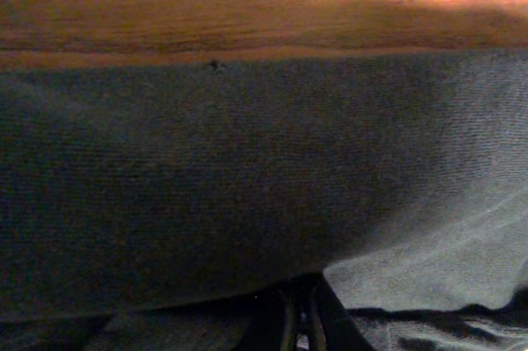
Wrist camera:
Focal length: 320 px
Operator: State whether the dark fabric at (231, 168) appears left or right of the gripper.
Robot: Left!
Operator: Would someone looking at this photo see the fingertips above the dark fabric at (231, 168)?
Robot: No
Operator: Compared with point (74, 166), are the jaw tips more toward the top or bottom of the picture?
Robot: Bottom
